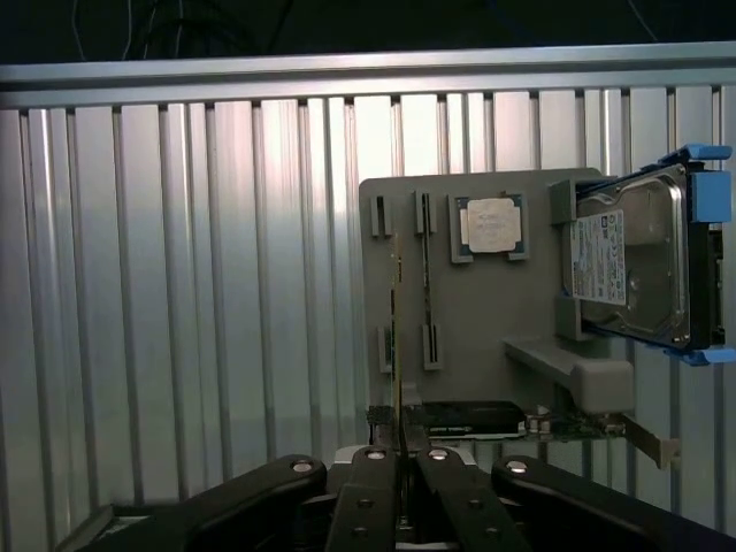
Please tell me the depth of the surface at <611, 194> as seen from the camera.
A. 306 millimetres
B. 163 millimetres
A. 306 millimetres
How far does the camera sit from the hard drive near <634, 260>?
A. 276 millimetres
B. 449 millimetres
A. 276 millimetres
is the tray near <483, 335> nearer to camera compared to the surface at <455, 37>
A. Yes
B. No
A. Yes
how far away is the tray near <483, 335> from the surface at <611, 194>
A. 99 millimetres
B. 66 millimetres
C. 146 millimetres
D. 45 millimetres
C. 146 millimetres
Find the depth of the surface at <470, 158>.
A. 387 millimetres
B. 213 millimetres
A. 387 millimetres
